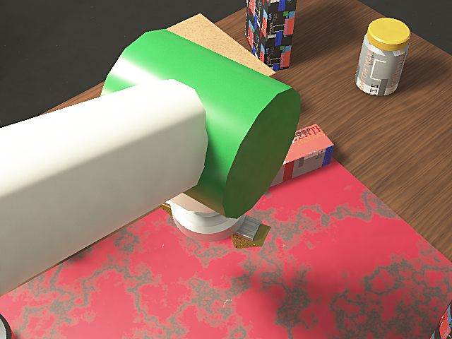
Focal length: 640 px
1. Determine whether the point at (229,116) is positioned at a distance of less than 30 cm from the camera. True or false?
False.
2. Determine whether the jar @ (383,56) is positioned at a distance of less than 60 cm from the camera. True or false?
False.
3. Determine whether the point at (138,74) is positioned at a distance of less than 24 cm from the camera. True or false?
False.
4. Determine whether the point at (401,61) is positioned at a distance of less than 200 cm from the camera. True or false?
True.
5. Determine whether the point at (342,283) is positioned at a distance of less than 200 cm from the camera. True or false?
True.
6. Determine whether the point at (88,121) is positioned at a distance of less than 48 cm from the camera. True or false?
True.
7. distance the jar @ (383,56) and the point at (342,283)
31.9 cm.
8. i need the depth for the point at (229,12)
238.6 cm.
